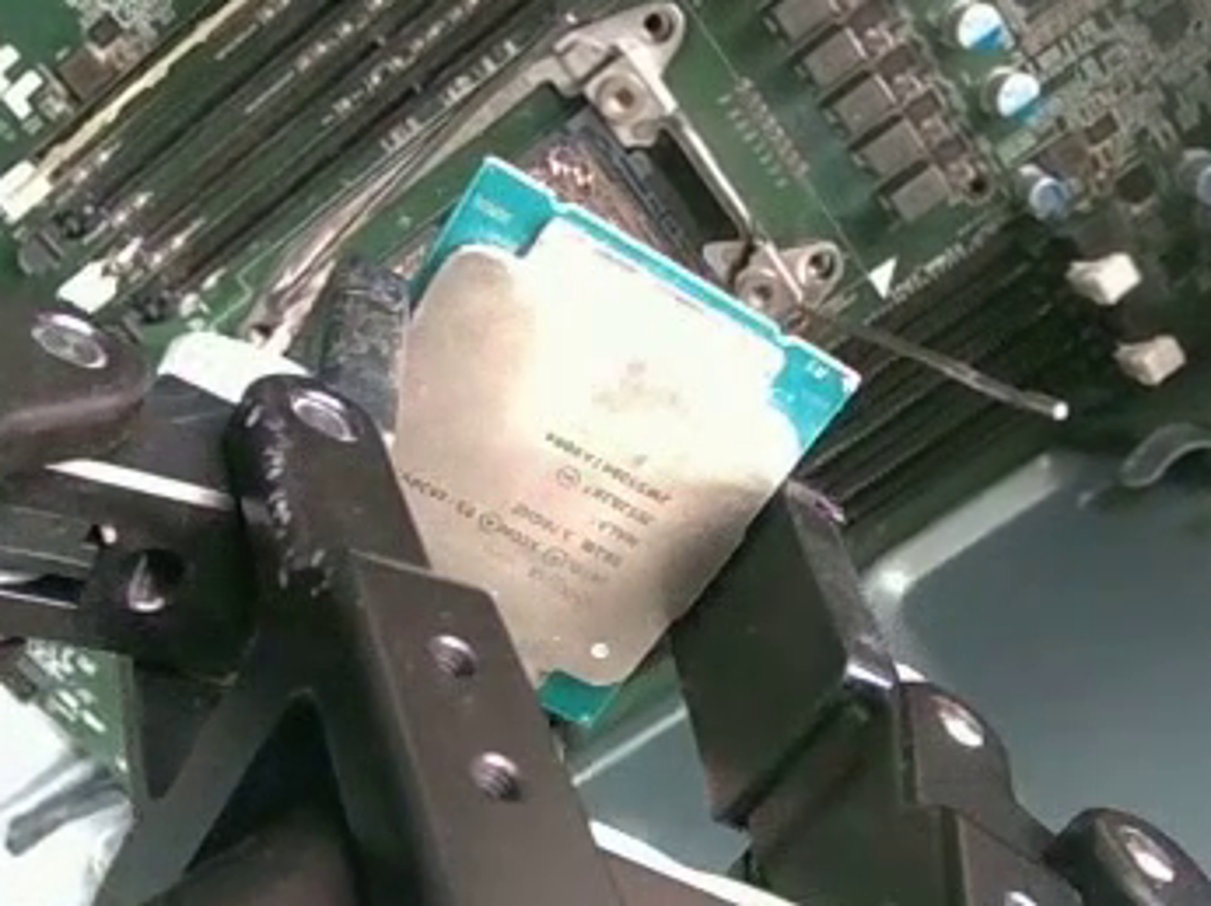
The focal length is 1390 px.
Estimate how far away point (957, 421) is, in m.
0.289
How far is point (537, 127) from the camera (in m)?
0.258
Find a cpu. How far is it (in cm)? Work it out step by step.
Position in the image: (610, 473)
Opposite edges: (408, 322), (727, 561)
Span in the image = √((727 - 408)² + (561 - 322)²) = 399 px
True span ≈ 4.1 cm
Distance = focal length · true span / span in the image = 1390 · 4.1 / 399 = 14.3 cm
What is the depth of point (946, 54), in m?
0.256
